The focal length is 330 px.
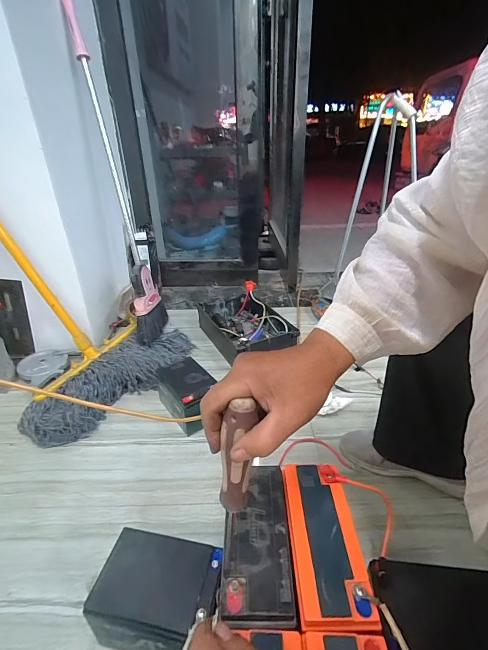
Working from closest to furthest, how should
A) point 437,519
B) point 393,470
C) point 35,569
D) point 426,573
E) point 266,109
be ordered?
point 426,573 < point 35,569 < point 437,519 < point 393,470 < point 266,109

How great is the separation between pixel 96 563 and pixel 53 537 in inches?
3.98

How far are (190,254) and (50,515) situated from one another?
168.8 cm

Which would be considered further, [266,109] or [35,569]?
[266,109]

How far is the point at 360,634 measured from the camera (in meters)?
0.318

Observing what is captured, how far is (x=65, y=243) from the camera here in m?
1.159

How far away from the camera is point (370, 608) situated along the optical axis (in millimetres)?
332

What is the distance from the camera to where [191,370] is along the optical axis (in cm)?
80.9

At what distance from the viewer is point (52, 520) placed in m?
0.597

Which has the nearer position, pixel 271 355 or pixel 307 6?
pixel 271 355

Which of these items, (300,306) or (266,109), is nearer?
(300,306)

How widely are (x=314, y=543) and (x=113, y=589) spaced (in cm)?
25.8

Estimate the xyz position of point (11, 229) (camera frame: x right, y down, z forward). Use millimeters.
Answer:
(-760, -313, 1085)

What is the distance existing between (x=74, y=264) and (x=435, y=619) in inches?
51.03

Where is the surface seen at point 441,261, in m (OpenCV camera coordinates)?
(0.188, -0.060, 0.316)

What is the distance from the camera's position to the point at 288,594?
34.2 centimetres

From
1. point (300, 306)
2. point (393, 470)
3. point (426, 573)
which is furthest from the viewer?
point (300, 306)

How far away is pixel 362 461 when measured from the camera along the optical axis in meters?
0.670

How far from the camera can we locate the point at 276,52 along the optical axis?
1537 mm

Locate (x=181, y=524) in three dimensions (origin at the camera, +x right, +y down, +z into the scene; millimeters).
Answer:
(-111, 352, 585)

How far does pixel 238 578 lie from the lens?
13.94 inches

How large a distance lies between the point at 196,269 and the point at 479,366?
4.679 feet

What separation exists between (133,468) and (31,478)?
0.202 meters
